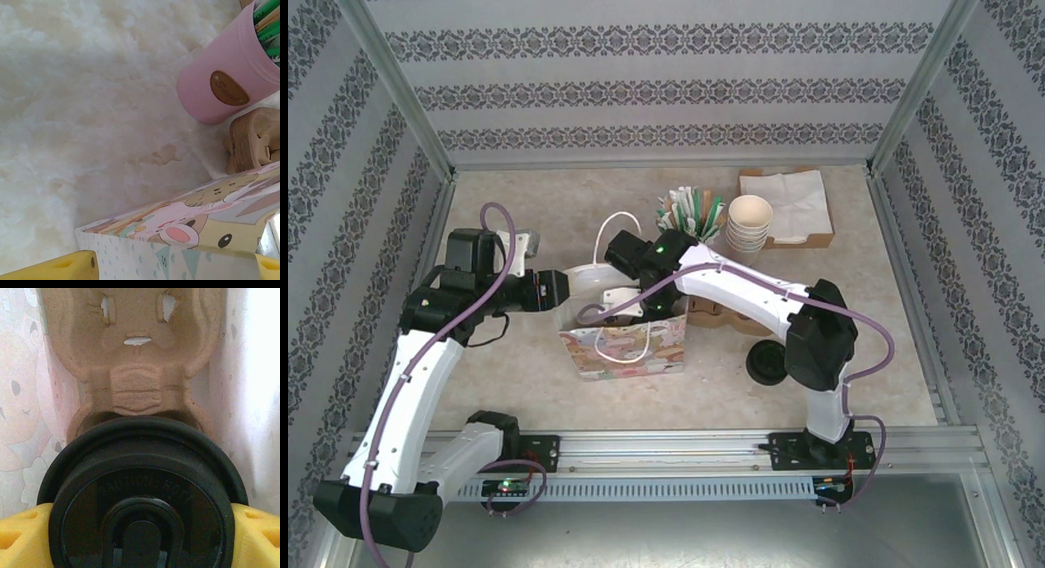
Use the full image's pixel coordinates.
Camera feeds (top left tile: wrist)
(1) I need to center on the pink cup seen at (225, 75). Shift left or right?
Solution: Right
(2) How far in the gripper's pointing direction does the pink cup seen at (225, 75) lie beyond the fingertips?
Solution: 10.5 in
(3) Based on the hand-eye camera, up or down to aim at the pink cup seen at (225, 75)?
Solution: Up
